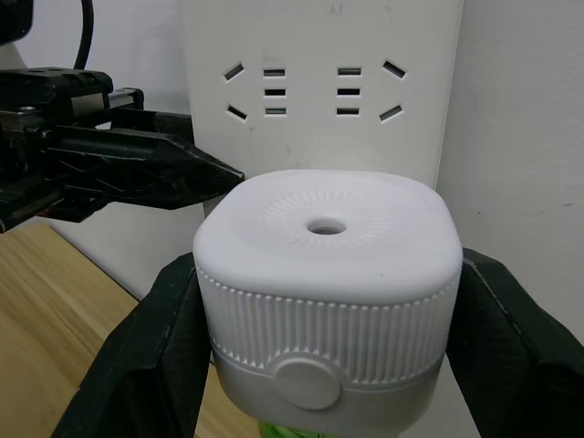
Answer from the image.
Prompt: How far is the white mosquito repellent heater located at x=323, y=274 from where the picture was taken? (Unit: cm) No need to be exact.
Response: 6 centimeters

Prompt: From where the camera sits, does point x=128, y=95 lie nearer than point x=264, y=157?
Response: No

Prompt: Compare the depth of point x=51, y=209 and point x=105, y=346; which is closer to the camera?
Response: Point x=105, y=346

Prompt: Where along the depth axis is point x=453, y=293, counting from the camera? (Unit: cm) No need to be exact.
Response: 7 centimeters

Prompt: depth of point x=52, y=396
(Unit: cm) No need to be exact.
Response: 30 centimeters

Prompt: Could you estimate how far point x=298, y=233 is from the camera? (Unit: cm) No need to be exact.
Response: 8 centimeters

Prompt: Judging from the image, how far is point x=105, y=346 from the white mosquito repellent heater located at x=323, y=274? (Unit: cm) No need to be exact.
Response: 4 centimeters

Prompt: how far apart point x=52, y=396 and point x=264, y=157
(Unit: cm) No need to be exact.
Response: 31 centimeters

